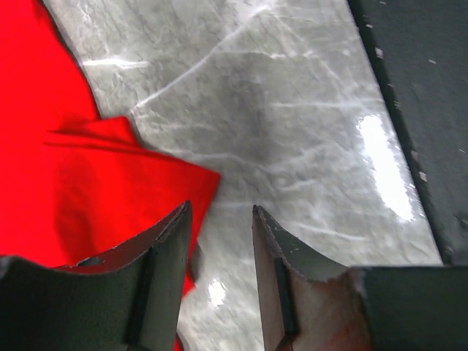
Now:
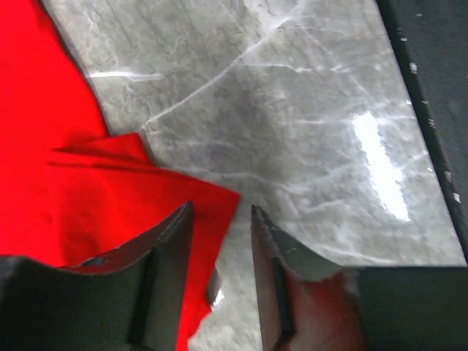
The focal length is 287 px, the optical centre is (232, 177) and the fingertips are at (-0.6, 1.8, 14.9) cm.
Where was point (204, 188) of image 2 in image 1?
[188, 169]
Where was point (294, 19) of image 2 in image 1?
[268, 8]
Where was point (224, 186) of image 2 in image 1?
[206, 167]
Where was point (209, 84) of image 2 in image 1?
[191, 70]
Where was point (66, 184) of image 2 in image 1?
[60, 163]
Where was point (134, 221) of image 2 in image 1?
[123, 200]
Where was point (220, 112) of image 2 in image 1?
[202, 96]
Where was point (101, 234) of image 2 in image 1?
[92, 211]
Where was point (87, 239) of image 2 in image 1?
[80, 216]
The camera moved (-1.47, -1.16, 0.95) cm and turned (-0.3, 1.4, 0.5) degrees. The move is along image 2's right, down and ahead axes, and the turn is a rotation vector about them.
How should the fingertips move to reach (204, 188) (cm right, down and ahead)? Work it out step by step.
In image 1: (188, 169)
Lens distortion: small
Without the rotation = (188, 169) rotated by (0.3, -1.4, -0.5) degrees = (181, 168)
Parallax in x = 181 − 204 = -23 px
Pixels from centre = 181 − 232 = -51 px
Depth = (focal length × move right − pixels from centre × move ahead) / parallax = (287 × (-1.47) − (-51) × 0.95) / (-23) = (-421.89 − (-48.45)) / (-23) = -373.44 / (-23) = 16.2 cm
Right of the camera = (x − centre x) × depth / focal length = (204 − 232) × 16.2 / 287 = -1.6 cm
Down from the camera = (y − centre y) × depth / focal length = (188 − 177) × 16.2 / 287 = 0.6 cm
Offset = (right, down, depth) − fingertips = (-1.6, 0.6, 16.2) − (-0.6, 1.8, 14.9) = (-1.0, -1.2, 1.3) cm
Between the fingers? no
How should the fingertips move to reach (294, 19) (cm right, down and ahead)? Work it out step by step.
In image 1: (268, 8)
Lens distortion: small
Without the rotation = (268, 8) rotated by (0.3, -1.4, -0.5) degrees = (260, 6)
Parallax in x = 260 − 294 = -34 px
Pixels from centre = 260 − 232 = 28 px
Depth = (focal length × move right − pixels from centre × move ahead) / parallax = (287 × (-1.47) − 28 × 0.95) / (-34) = (-421.89 − 26.6) / (-34) = -448.49 / (-34) = 13.2 cm
Right of the camera = (x − centre x) × depth / focal length = (294 − 232) × 13.2 / 287 = 2.9 cm
Down from the camera = (y − centre y) × depth / focal length = (19 − 177) × 13.2 / 287 = -7.3 cm
Offset = (right, down, depth) − fingertips = (2.9, -7.3, 13.2) − (-0.6, 1.8, 14.9) = (3.5, -9.1, -1.7) cm
Between the fingers? no
